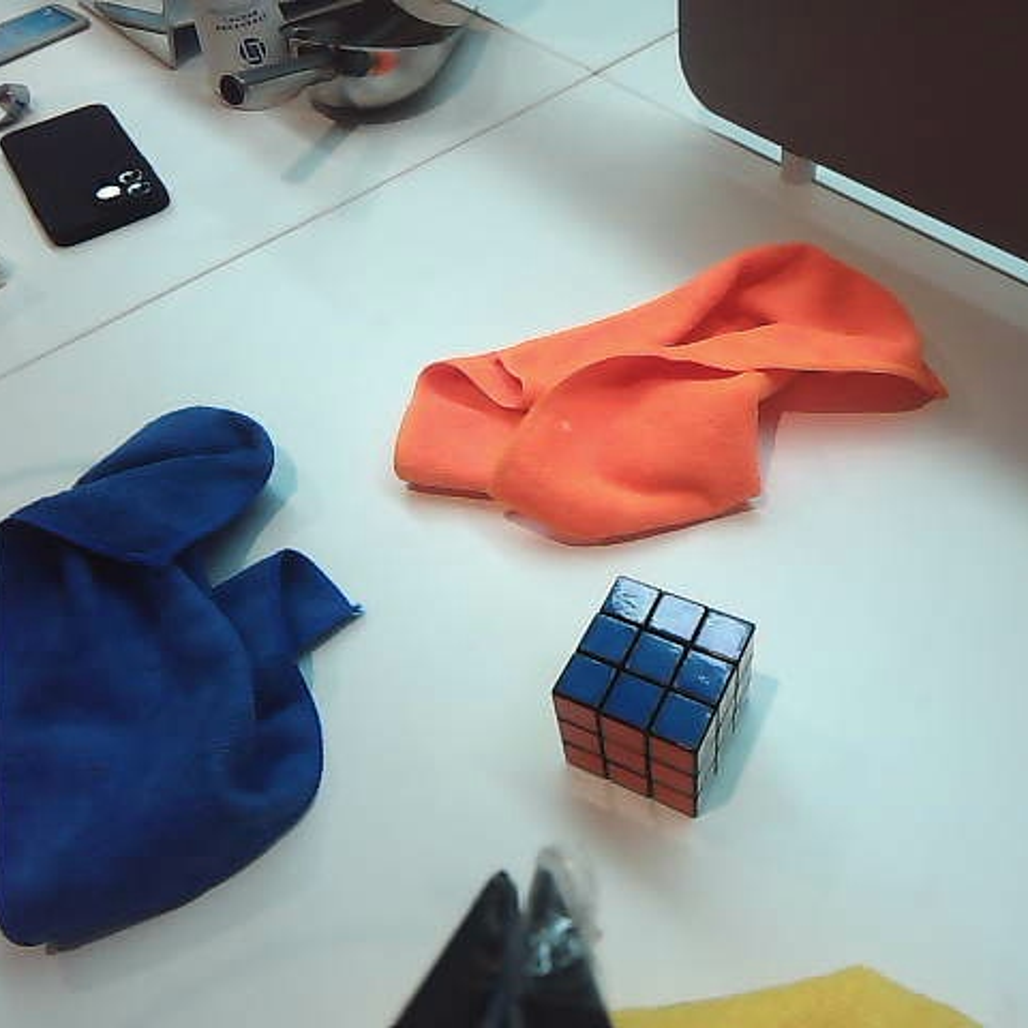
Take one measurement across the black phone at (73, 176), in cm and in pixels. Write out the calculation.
True size ≈ 8.1 cm
Edge pixels: (28, 200), (135, 146)
Size in the image = sqrt((135 - 28)^2 + (200 - 146)^2) = 120 px
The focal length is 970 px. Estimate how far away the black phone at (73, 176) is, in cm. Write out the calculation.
Depth = focal length * true size / size in the image = 970 * 8.1 / 120 = 65.5 cm
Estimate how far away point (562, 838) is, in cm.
37.5
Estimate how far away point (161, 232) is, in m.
0.648
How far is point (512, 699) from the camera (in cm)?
41.4
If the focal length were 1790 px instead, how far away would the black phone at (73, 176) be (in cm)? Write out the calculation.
Depth = focal length * true size / size in the image = 1790 * 8.1 / 120 = 120.8 cm
